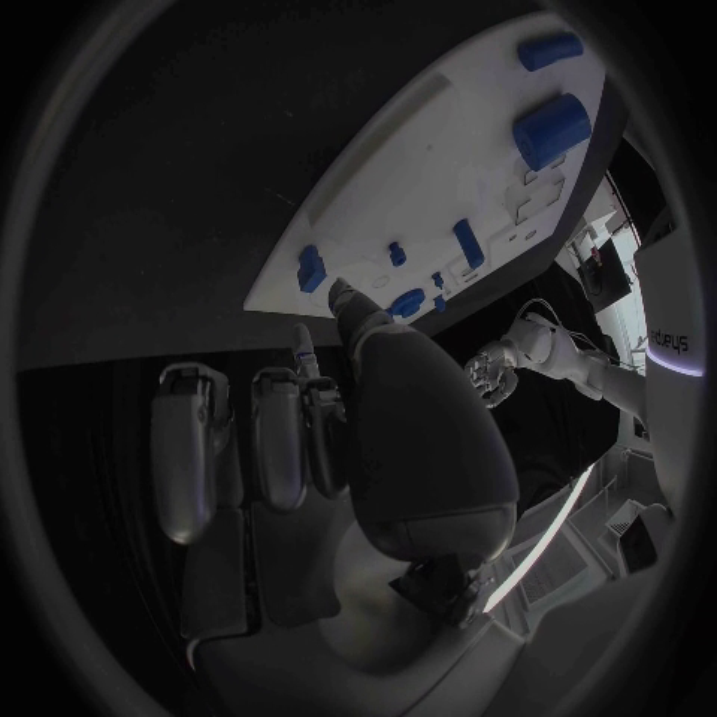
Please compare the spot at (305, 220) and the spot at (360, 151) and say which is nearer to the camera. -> The spot at (360, 151).
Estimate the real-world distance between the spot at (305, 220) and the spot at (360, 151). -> ~5.4 cm.
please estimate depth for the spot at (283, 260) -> ~15.3 cm.
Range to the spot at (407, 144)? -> ~8.7 cm.
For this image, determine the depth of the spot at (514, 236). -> ~21.8 cm.
